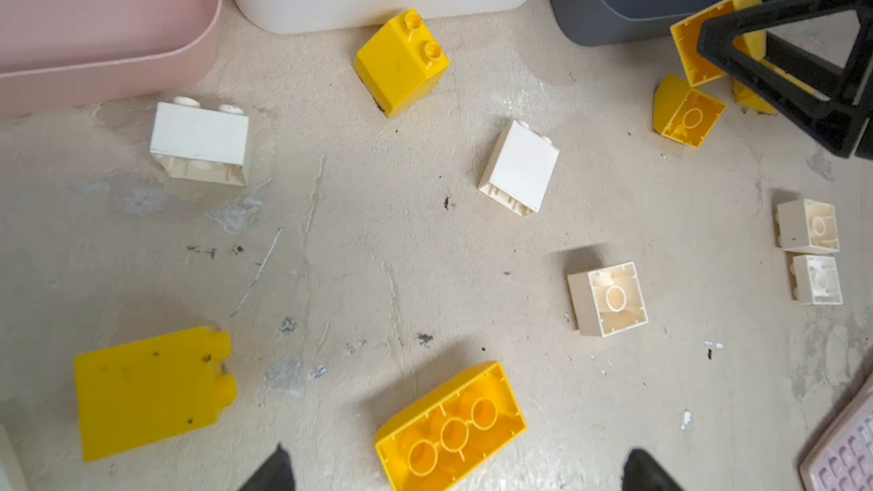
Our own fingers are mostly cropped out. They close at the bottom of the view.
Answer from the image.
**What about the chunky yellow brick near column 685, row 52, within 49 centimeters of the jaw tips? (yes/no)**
Yes.

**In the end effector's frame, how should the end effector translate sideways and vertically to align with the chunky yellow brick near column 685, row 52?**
Right by 12.4 centimeters / up by 5.2 centimeters.

